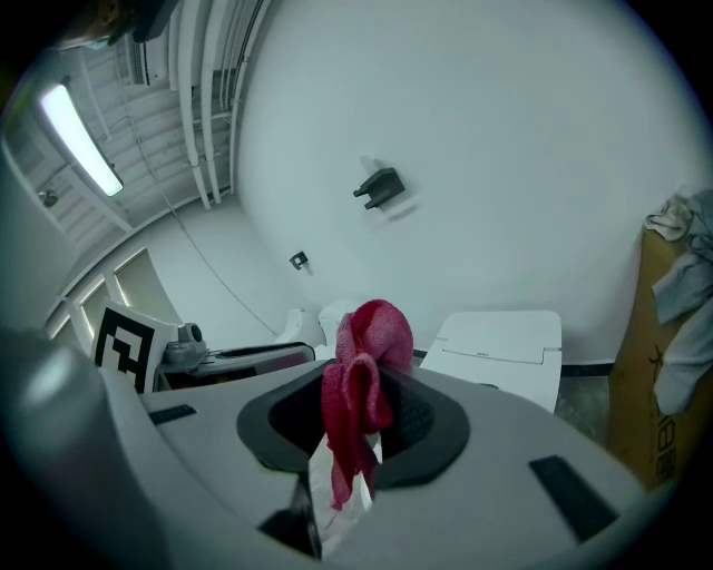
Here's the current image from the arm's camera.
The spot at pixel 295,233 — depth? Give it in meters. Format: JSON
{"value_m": 1.373}

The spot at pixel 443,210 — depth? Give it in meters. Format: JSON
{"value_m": 0.528}

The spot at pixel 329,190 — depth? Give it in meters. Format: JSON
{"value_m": 0.844}

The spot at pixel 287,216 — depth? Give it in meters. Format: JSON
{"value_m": 1.308}

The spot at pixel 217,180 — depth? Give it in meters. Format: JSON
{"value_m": 1.819}

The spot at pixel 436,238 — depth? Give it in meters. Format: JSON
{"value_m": 0.609}

